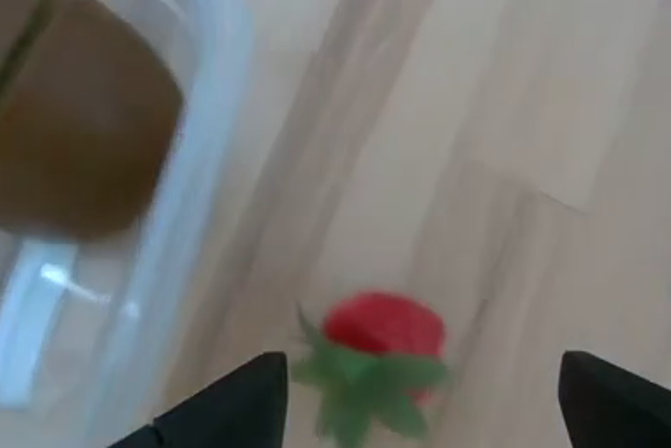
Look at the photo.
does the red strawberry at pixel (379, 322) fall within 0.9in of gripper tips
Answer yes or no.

No.

